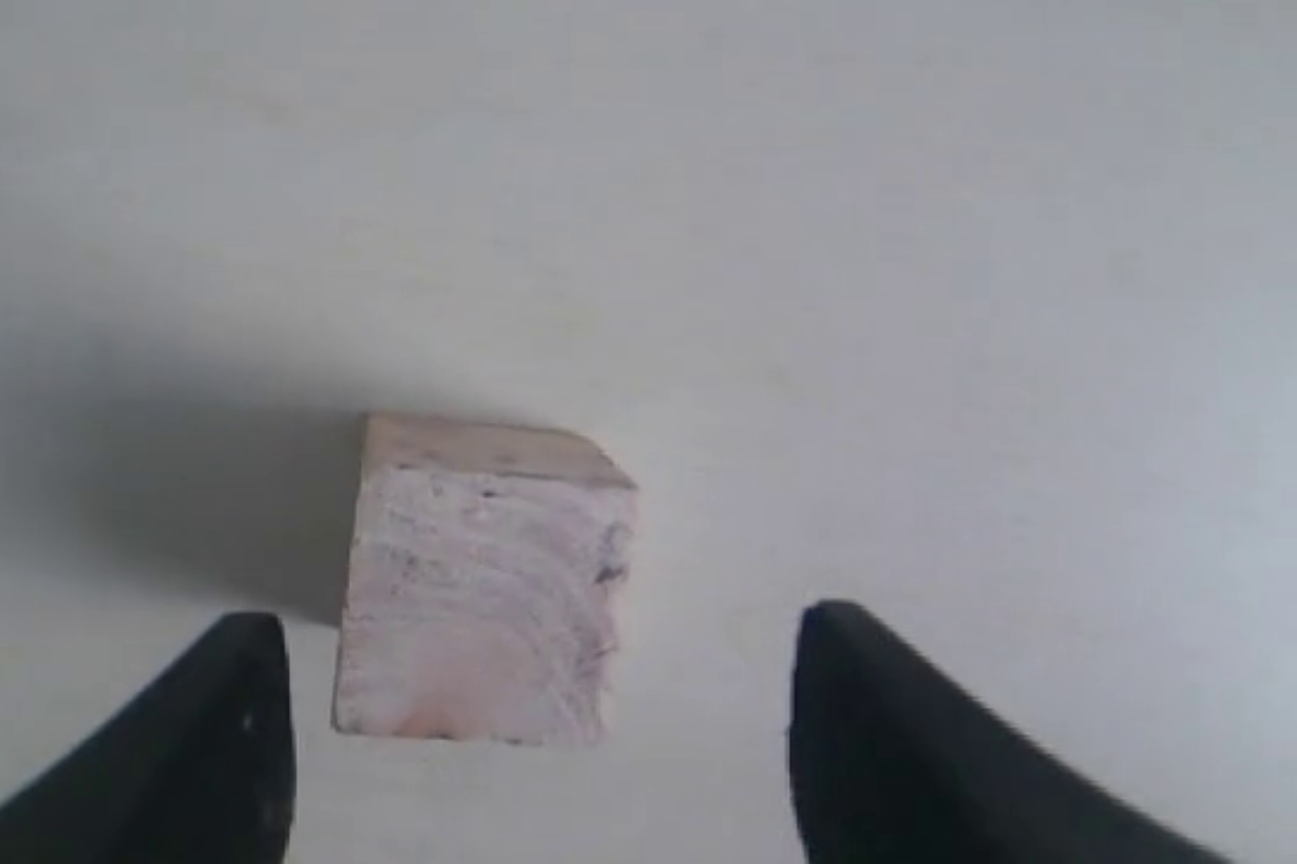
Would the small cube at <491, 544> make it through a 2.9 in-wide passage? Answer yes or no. yes
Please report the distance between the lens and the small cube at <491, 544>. roughly 160 mm
